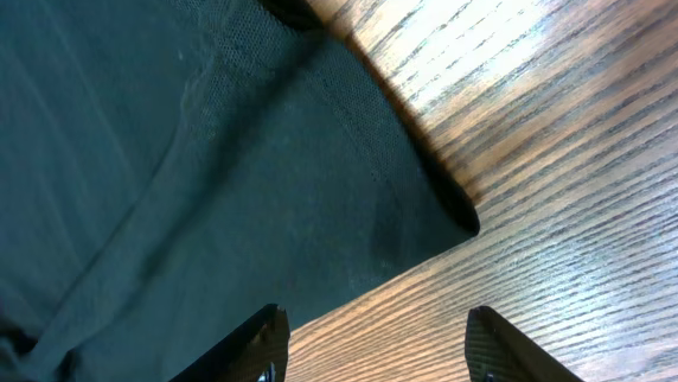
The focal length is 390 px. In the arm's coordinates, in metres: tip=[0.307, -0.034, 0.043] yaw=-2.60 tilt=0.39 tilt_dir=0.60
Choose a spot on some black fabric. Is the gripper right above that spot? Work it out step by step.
Black fabric: at (217, 191)
Going straight down, the gripper lands at: (431, 224)
Error right in the picture ≈ -0.102 m
Error up in the picture ≈ -0.008 m, ignoring height (the point only appears above the landing spot because of the viewpoint)
Picture right, in the arm's axes = (cos(yaw), sin(yaw)) = (cos(-2.60), sin(-2.60)) = (-0.857, -0.516)
Picture up, in the arm's axes = (-sin(yaw), cos(yaw)) = (0.516, -0.857)
Move = error right × picture right + error up × picture up = -0.102 × (-0.857, -0.516) + (-0.008) × (0.516, -0.857) = (0.083, 0.059) m
Goal = tip + move = (0.307, -0.034) + (0.083, 0.059) = (0.390, 0.025) m
Distance to move = √(0.083² + 0.059²) = 0.102 m
Lined up (within 0.02 m)? 0.102 ≥ 0.02, so no
